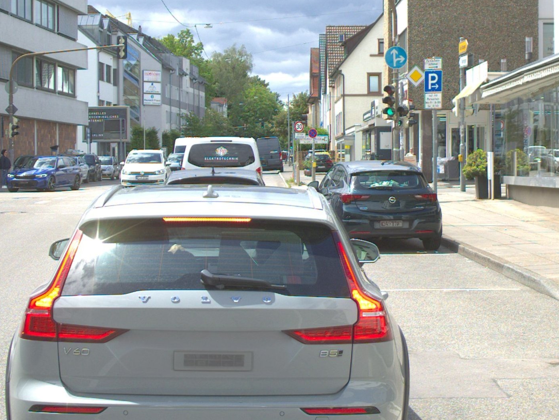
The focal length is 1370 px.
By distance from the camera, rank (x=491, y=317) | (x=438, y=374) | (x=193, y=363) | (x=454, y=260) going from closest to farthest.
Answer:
(x=193, y=363) < (x=438, y=374) < (x=491, y=317) < (x=454, y=260)

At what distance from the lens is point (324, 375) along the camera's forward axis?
566 cm

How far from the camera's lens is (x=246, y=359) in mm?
5742

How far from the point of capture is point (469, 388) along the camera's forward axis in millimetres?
9938

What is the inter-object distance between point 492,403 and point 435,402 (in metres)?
0.38

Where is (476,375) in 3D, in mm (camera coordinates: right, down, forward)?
(1503, 1248, 10464)

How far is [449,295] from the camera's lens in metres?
16.1

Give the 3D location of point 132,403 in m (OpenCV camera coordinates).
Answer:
(-0.61, 0.79, 5.64)

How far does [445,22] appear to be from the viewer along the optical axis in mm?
53025

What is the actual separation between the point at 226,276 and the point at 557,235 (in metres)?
16.8

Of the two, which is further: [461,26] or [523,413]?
[461,26]

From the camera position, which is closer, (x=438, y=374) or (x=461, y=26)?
(x=438, y=374)

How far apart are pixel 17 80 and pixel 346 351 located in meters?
68.2

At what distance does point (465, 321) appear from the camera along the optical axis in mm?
13755

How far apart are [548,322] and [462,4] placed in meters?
40.7

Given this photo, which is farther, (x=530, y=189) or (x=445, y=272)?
(x=530, y=189)

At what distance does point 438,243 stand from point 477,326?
9066mm

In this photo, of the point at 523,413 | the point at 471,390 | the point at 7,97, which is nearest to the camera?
the point at 523,413

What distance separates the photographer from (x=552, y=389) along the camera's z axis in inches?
389

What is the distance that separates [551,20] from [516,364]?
43.9 meters

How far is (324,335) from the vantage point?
18.5 ft

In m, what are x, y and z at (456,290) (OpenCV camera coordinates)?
(2.14, 0.97, 16.61)

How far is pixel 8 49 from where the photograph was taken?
7025 centimetres
